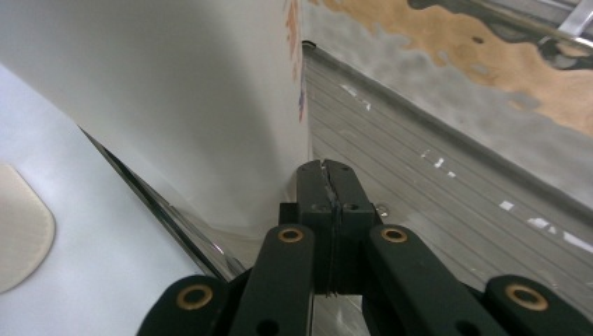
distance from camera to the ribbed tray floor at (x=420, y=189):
0.172 m
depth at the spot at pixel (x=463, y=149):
0.180 m
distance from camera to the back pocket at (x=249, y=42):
no back pocket in view
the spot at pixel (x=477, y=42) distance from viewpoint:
0.141 m
